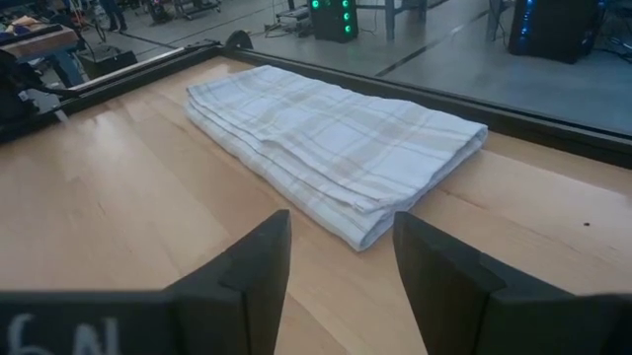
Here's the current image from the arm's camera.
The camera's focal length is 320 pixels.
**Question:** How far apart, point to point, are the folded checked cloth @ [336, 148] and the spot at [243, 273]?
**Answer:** It's about 23.6 centimetres.

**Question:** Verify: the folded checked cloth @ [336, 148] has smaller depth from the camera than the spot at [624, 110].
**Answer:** Yes

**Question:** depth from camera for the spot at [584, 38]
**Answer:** Somewhere near 224.2 centimetres.

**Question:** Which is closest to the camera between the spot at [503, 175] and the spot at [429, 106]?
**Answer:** Pretty sure it's the spot at [503, 175].

